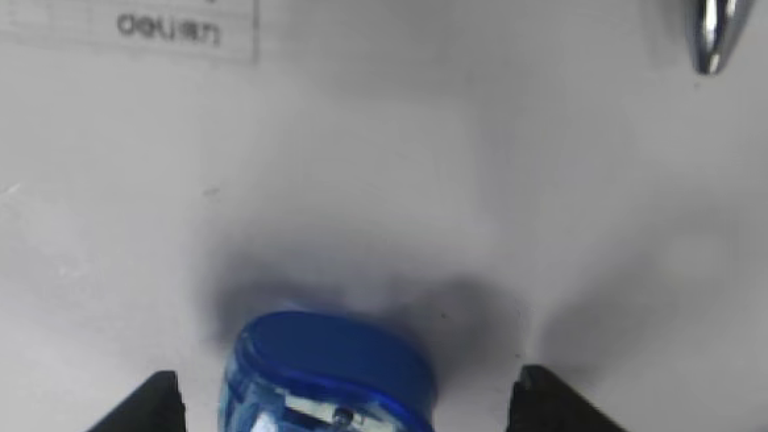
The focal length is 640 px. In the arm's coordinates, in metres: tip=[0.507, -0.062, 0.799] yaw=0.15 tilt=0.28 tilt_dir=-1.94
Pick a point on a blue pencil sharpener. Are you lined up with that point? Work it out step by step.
Blue pencil sharpener: pixel (326, 416)
Where the gripper would land: (342, 386)
Offset right in the image ≈ -0.002 m
Offset up in the image ≈ 0.003 m
Image right, in the arm's axes = (cos(yaw), sin(yaw)) = (cos(0.15), sin(0.15)) = (0.989, 0.149)
Image up, in the arm's axes = (-sin(yaw), cos(yaw)) = (-0.149, 0.989)
Move = offset right × image right + offset up × image up = -0.002 × (0.989, 0.149) + 0.003 × (-0.149, 0.989) = (-0.002, 0.003) m
Target = tip + move = (0.507, -0.062) + (-0.002, 0.003) = (0.505, -0.059) m
Length of the move = √((-0.002)² + 0.003²) = 0.004 m
Lined up (within 0.02 m)? 0.004 < 0.02, so yes
